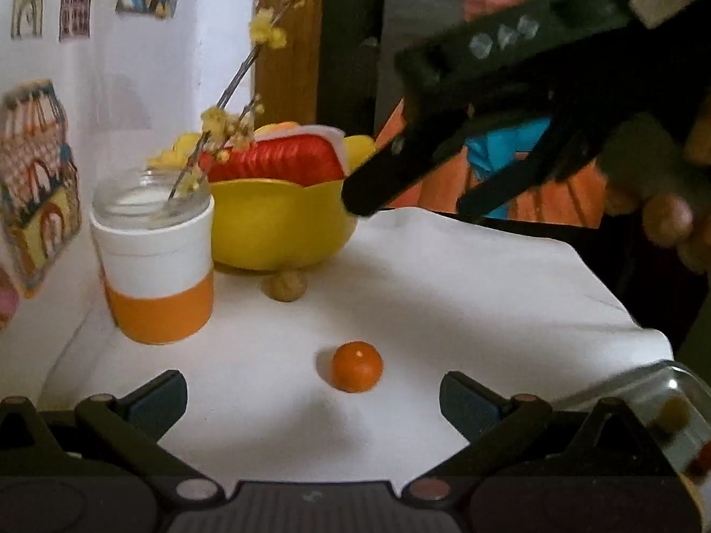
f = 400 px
Does nudging the small orange fruit seen at (356, 366) on its left side, as the camera sees it, move it farther or closer, relative to the orange-and-white jar?
Answer: farther
If each object's y is its pixel distance from the top edge of the image, which is nearer zero, the orange-and-white jar or the small orange fruit seen at (356, 366)?
Answer: the orange-and-white jar
If a hand at the photo's centre retreats from the orange-and-white jar, does it go left or right?
Answer: right
In a coordinate system for this image where y increases upward, would the small orange fruit seen at (356, 366) get a lower y value than the orange-and-white jar?
Answer: yes
